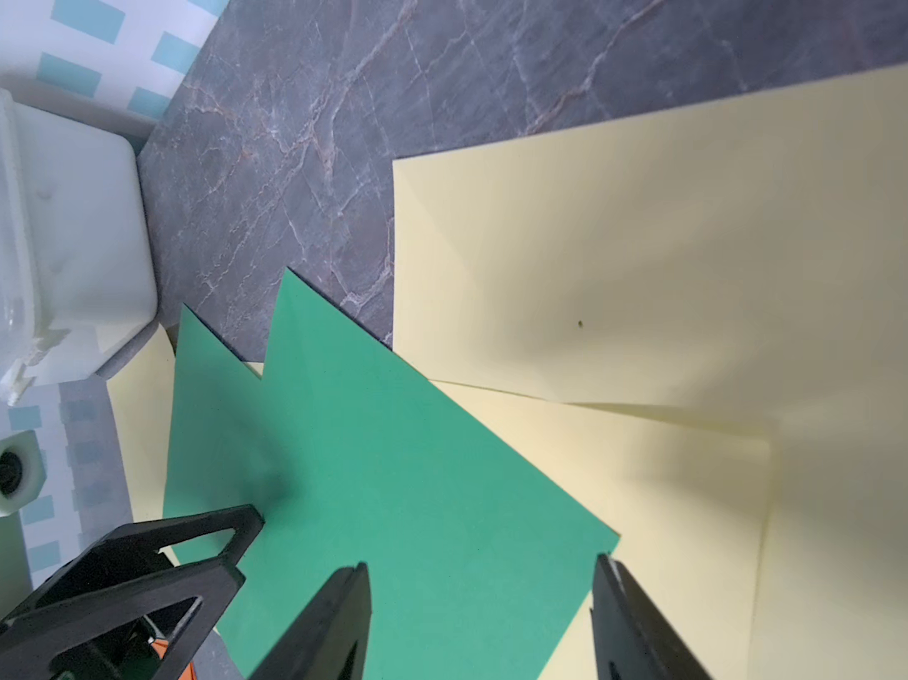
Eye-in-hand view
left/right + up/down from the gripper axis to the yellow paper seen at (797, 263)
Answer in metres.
Right by 0.072 metres, up by 0.064 metres.

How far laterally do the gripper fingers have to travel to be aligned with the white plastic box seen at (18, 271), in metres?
Left by 0.287 metres.

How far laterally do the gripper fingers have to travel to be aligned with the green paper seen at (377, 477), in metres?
Left by 0.044 metres.

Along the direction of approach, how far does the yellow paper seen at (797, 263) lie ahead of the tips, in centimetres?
3.2 centimetres.

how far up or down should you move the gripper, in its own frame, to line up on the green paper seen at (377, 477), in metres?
Down by 0.038 metres.

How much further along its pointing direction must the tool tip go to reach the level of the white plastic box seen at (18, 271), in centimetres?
19.3 centimetres.

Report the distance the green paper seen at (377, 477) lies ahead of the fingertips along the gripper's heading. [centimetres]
8.4 centimetres.

